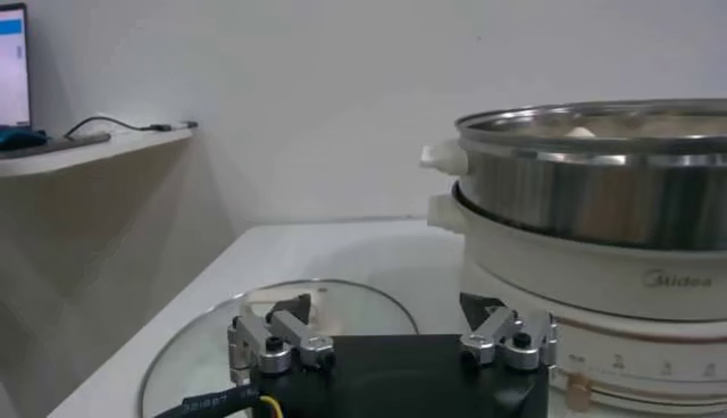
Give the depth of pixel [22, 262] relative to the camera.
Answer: approximately 86.8 cm
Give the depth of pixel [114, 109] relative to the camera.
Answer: approximately 73.7 cm
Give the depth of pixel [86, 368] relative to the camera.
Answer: approximately 96.2 cm
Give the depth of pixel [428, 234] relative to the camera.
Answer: approximately 66.9 cm
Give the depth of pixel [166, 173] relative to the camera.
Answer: approximately 76.8 cm
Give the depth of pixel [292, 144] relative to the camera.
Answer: approximately 72.8 cm
